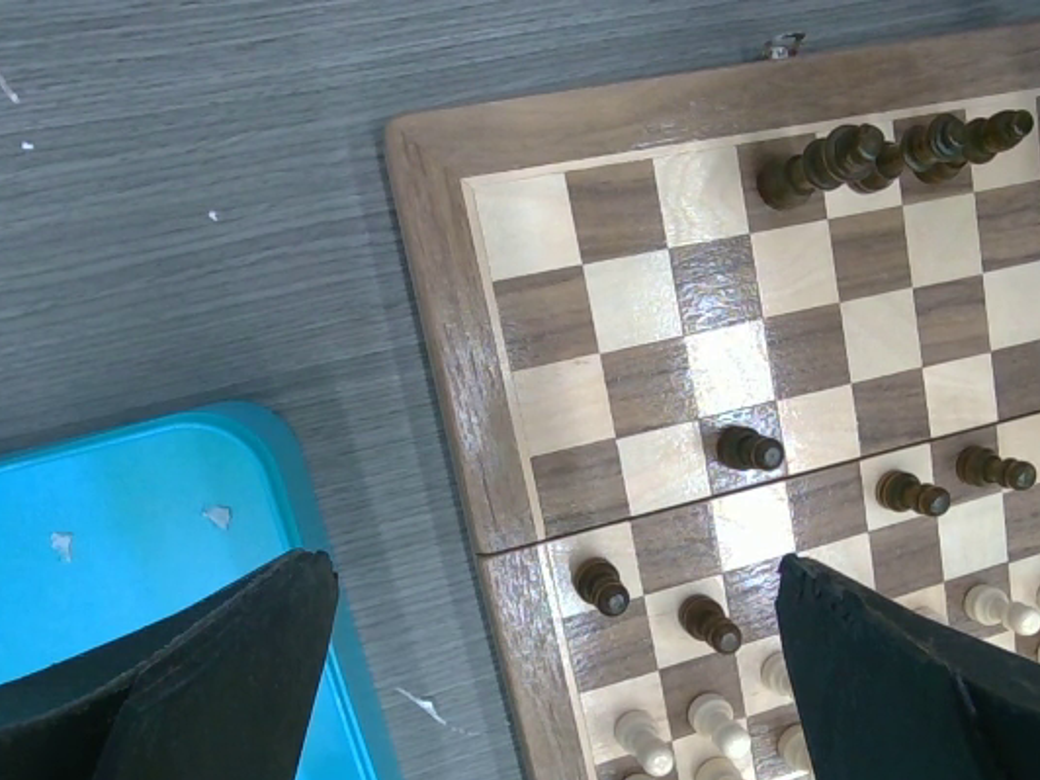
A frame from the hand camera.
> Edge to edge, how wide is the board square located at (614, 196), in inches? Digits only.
1.2
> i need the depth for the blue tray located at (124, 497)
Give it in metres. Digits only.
0.253
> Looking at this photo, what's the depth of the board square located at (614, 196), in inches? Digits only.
9.9
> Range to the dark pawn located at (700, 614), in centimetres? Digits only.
27.3
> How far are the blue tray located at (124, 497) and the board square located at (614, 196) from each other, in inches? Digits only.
7.5
